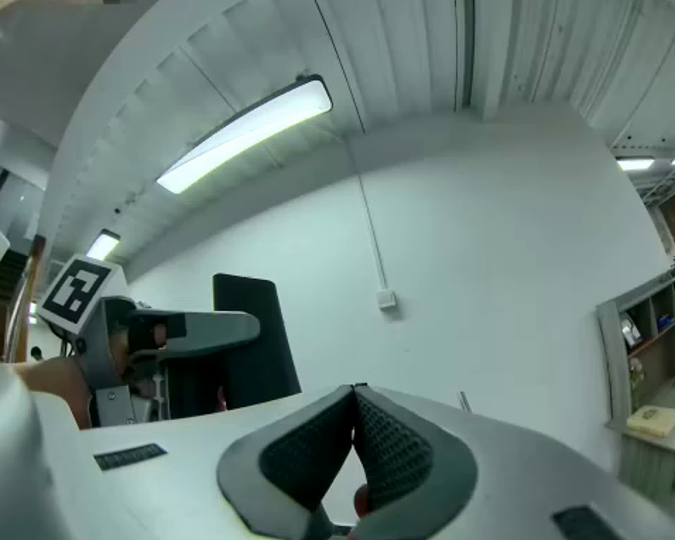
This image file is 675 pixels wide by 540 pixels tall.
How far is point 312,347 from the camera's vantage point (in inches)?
44.81

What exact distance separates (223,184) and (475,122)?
2.13 m

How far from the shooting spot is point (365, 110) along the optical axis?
1.35m

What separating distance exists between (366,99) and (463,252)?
1.24 meters

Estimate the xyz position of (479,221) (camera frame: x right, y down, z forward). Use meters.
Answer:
(0.777, -0.275, 1.014)

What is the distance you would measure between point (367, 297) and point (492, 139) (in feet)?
4.55

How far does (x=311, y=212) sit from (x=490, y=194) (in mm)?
1136

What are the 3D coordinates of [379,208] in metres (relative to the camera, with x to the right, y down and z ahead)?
(0.250, -0.375, 1.250)

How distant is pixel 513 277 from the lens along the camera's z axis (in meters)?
0.87

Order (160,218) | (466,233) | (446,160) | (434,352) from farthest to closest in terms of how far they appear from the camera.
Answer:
1. (160,218)
2. (446,160)
3. (466,233)
4. (434,352)

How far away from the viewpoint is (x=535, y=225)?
88.9 centimetres

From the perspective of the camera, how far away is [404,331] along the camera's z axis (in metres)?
1.00

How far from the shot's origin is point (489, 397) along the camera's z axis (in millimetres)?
758

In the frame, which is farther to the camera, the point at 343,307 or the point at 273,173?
the point at 273,173

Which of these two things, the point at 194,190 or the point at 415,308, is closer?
the point at 415,308

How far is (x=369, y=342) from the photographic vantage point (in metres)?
1.04

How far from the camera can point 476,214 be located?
3.381ft
